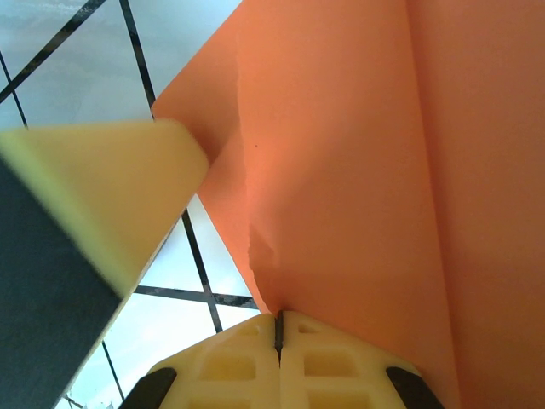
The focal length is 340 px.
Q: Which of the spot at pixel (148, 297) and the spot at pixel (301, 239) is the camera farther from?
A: spot at pixel (148, 297)
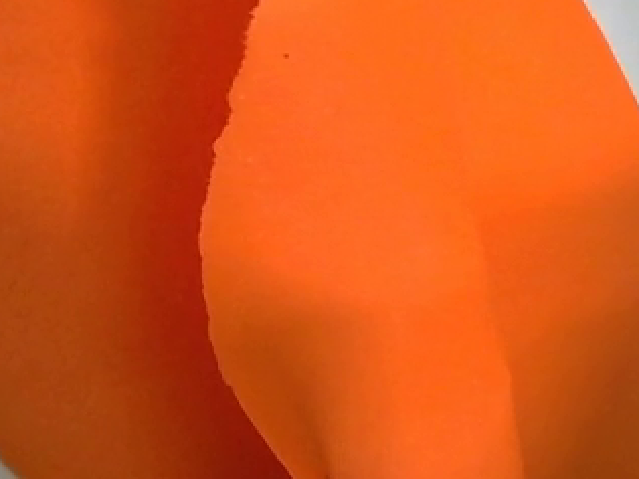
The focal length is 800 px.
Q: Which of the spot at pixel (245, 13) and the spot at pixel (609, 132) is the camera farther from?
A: spot at pixel (609, 132)
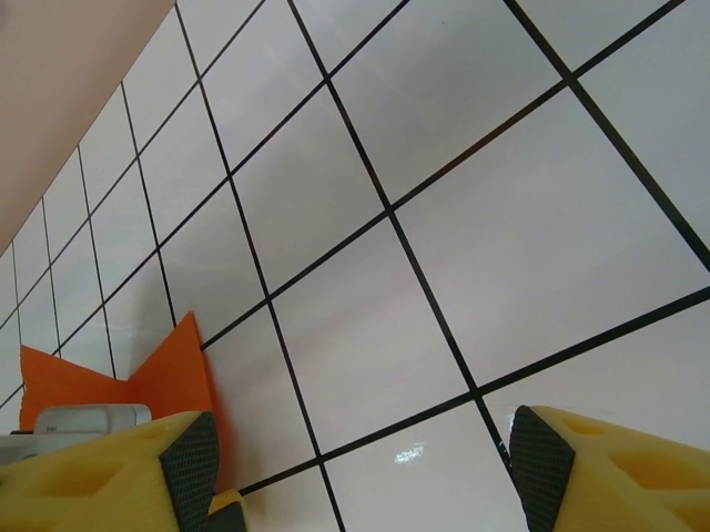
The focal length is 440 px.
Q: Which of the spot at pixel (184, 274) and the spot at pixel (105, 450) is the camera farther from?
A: spot at pixel (184, 274)
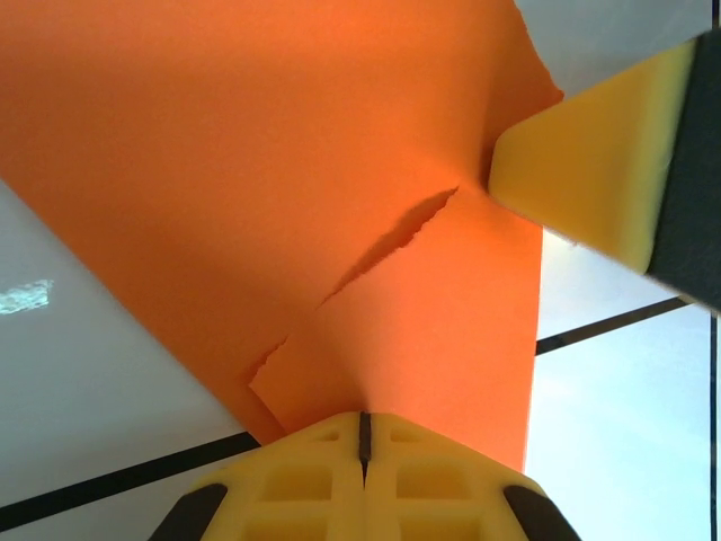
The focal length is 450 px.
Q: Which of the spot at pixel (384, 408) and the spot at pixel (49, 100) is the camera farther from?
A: spot at pixel (384, 408)
